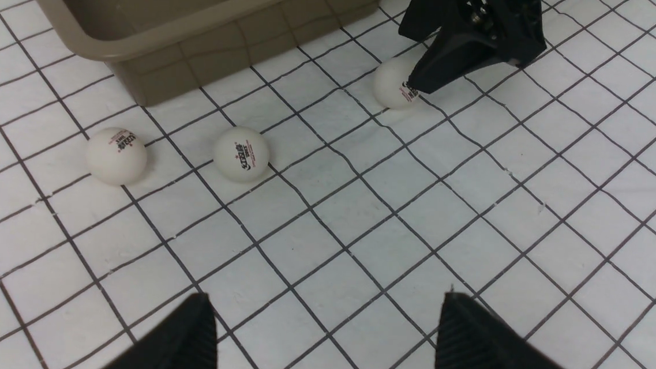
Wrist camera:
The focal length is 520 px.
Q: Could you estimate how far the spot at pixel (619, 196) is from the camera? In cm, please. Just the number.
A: 41.2
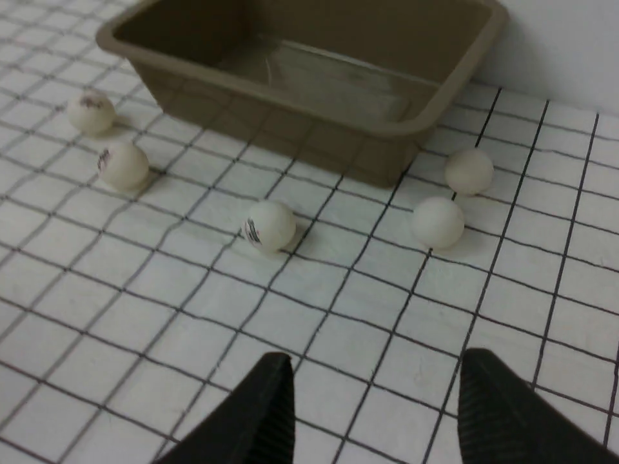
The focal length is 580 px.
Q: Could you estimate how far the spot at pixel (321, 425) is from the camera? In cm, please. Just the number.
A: 35.0
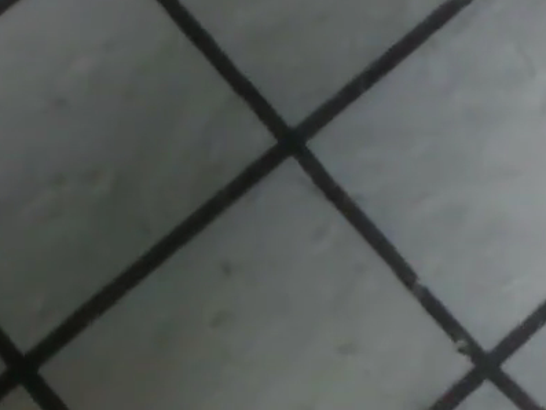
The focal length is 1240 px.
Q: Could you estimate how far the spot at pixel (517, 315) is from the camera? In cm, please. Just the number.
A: 17.7
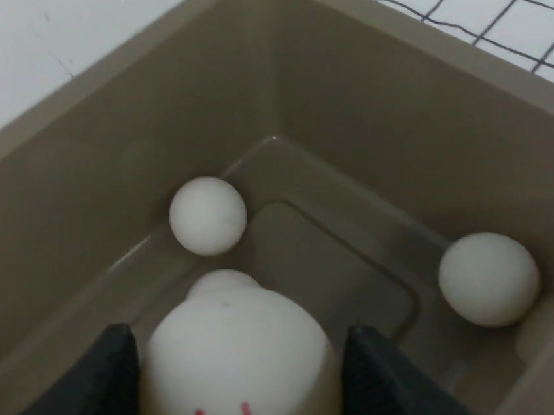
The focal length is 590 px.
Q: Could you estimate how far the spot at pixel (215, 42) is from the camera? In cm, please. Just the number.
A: 29.2
